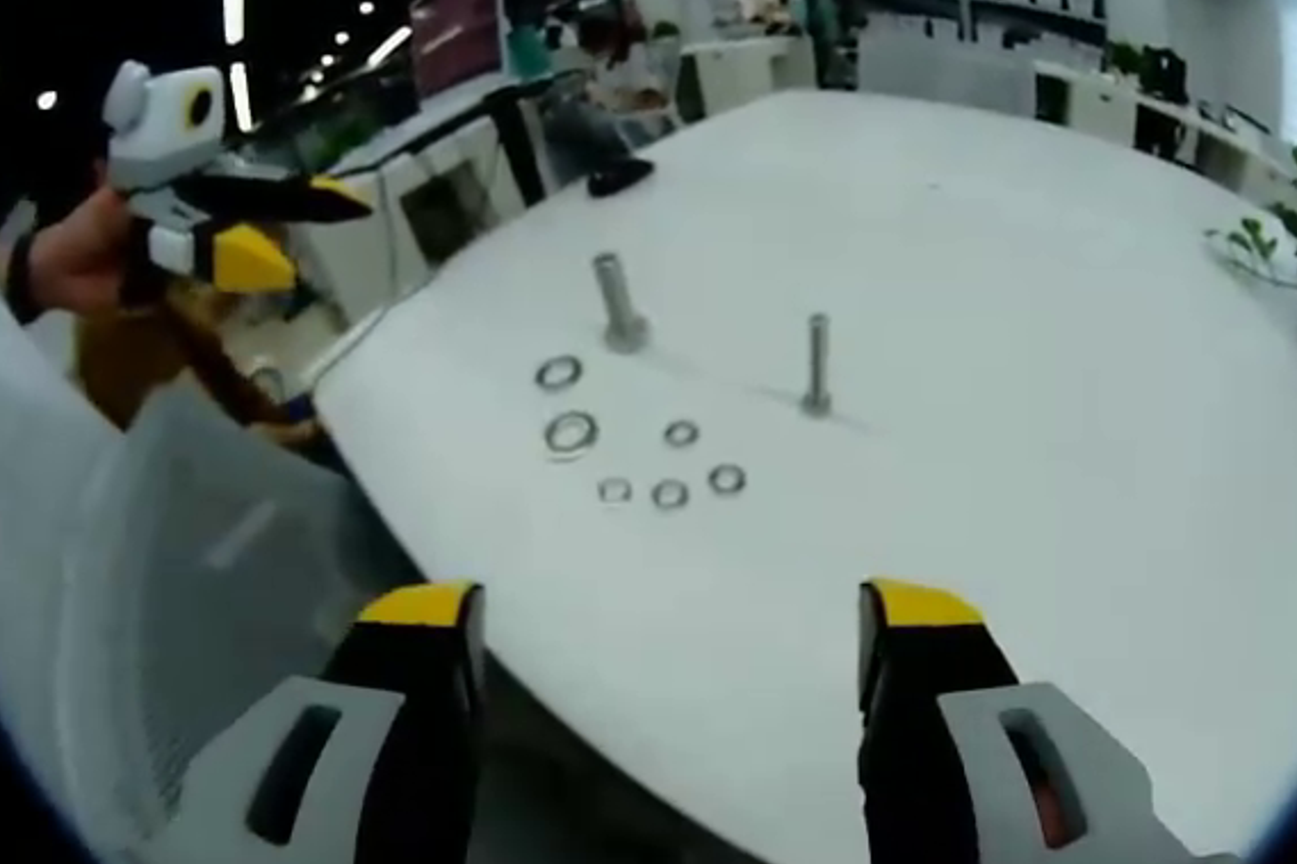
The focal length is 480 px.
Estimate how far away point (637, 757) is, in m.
0.144
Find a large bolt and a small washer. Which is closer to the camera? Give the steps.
Large bolt: at (627, 331), depth ≈ 33.3 cm
Small washer: at (669, 495), depth ≈ 24.0 cm
Comparison: 24.0 < 33.3
Closer to the camera: small washer
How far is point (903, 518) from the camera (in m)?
0.197
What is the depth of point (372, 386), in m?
0.383
